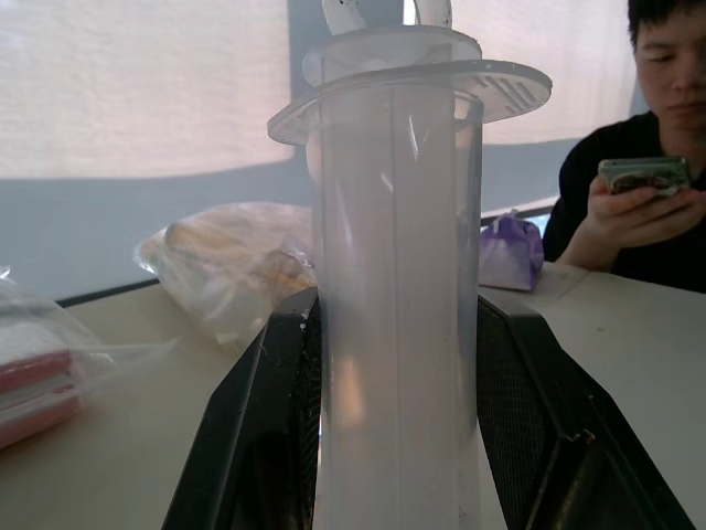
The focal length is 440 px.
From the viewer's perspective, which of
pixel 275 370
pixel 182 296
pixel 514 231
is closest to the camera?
pixel 275 370

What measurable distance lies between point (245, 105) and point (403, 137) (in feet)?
2.53

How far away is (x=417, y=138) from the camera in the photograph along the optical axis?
0.08 metres

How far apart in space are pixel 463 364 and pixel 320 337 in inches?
1.20

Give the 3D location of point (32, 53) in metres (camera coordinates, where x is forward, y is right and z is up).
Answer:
(0.569, -0.418, 0.283)

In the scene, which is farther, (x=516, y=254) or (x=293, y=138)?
(x=516, y=254)

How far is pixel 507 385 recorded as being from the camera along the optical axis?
0.07 m

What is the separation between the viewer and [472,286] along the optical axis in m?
0.09

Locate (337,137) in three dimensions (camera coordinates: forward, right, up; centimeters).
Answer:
(8.6, -0.3, 2.6)

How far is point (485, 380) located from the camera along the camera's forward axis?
3.46 inches

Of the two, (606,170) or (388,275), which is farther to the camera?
(606,170)

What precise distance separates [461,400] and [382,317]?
0.081 feet

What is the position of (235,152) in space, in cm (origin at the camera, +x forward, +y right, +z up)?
(79.6, -21.0, 21.1)

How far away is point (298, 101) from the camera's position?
0.302 ft

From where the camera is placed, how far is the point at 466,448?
0.311 ft

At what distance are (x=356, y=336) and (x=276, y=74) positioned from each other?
809 mm

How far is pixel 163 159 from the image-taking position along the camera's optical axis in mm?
719

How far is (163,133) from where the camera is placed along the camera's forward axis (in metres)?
0.70

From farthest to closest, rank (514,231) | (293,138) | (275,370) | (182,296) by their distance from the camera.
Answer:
(514,231) → (182,296) → (293,138) → (275,370)

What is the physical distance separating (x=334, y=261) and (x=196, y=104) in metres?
0.73

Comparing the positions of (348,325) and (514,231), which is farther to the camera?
(514,231)

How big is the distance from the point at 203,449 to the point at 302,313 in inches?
1.25

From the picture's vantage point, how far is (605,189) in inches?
19.86
